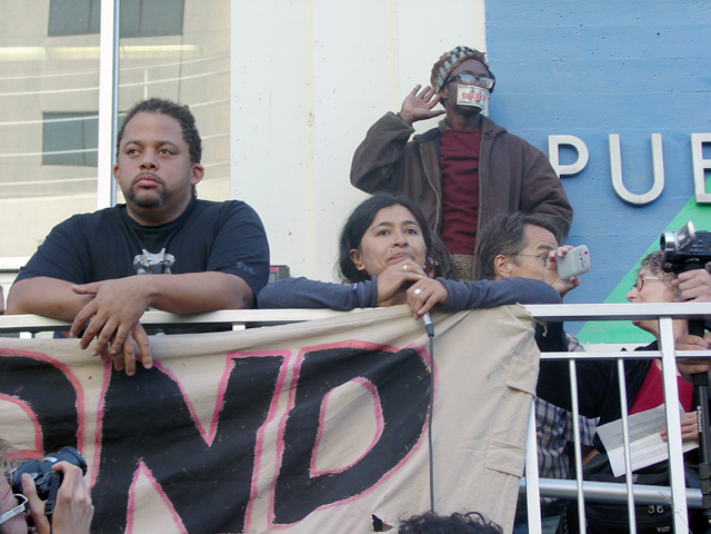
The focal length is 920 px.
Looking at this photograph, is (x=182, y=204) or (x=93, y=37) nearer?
(x=182, y=204)

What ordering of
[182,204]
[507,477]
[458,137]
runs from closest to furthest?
1. [507,477]
2. [182,204]
3. [458,137]

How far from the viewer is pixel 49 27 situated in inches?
229

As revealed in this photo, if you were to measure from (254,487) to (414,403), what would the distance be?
0.56m

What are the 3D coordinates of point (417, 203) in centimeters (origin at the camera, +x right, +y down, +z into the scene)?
(33, -34, 491)

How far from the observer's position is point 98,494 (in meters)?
2.83

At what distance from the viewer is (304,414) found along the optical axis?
2906mm

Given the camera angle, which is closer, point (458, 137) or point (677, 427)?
point (677, 427)

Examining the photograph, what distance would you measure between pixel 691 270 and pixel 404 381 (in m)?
1.10

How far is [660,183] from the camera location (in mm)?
5281

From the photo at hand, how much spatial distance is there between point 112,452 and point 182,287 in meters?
0.56

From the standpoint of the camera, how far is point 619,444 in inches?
123

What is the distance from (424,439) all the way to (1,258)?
11.7 feet

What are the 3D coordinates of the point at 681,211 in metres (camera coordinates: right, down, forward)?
(1.87, -0.31, 5.28)

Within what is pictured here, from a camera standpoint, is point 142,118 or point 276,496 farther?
point 142,118

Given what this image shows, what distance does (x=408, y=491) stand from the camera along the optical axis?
9.14 feet

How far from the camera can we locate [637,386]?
3.39m

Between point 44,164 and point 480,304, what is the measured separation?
360 centimetres

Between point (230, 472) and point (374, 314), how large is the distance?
0.68 m

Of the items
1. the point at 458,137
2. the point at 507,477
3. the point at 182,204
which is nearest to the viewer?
the point at 507,477

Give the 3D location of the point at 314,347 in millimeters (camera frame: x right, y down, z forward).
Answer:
(-131, 261, 2982)

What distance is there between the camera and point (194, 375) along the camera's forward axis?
2975 mm

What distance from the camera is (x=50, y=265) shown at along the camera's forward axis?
3.35 m
